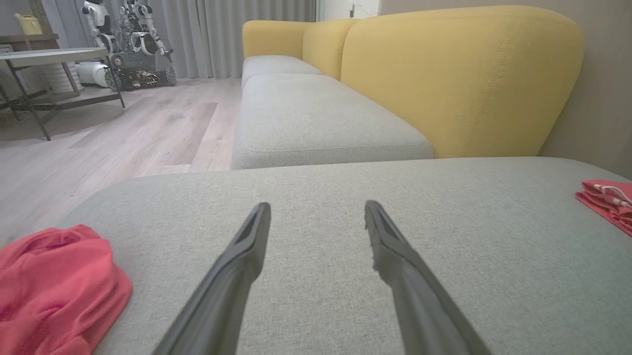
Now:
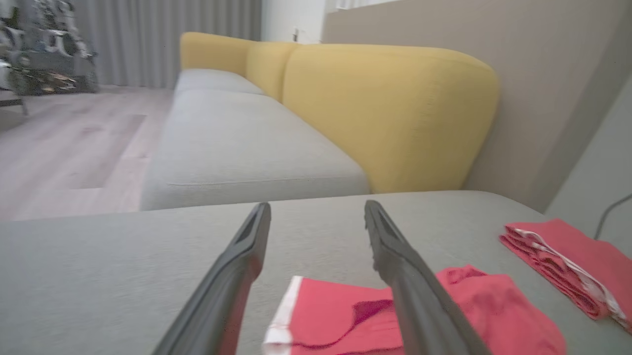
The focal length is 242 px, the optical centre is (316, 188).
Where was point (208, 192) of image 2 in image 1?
[286, 157]
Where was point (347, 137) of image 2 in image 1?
[410, 108]
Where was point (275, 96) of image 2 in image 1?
[333, 75]
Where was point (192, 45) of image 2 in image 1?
[253, 33]
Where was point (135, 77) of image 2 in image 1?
[204, 69]
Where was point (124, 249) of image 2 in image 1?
[239, 190]
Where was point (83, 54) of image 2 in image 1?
[162, 51]
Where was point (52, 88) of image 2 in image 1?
[140, 84]
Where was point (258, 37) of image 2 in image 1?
[314, 18]
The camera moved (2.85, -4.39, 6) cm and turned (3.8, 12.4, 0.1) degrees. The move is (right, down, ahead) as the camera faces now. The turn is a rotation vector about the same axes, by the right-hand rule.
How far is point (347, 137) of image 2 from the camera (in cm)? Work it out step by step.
In image 1: (410, 108)
Lens distortion: small
Corrected for the turn = (410, 108) rotated by (-3.8, -12.4, -0.1) degrees = (352, 129)
Disparity in y = 129 - 137 = -8 px, too small to triangulate
Estimated depth ≈ 85.6 cm
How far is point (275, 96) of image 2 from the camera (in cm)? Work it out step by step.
In image 1: (333, 75)
Lens distortion: small
Corrected for the turn = (333, 75) rotated by (-3.8, -12.4, -0.1) degrees = (280, 93)
Disparity in x = 280 - 275 = 5 px, too small to triangulate
Estimated depth ≈ 161.6 cm
